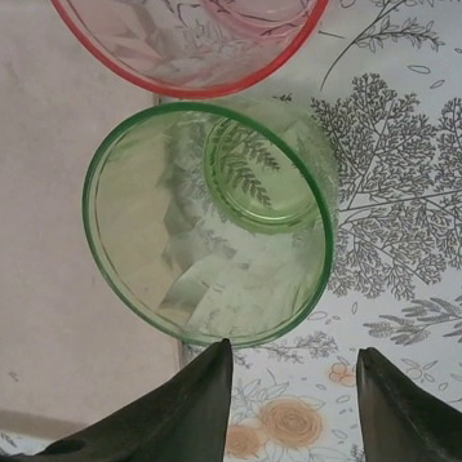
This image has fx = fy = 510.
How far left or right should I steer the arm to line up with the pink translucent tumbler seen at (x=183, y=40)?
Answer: 4.9 cm to the left
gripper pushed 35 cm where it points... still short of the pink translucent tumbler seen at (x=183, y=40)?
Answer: No
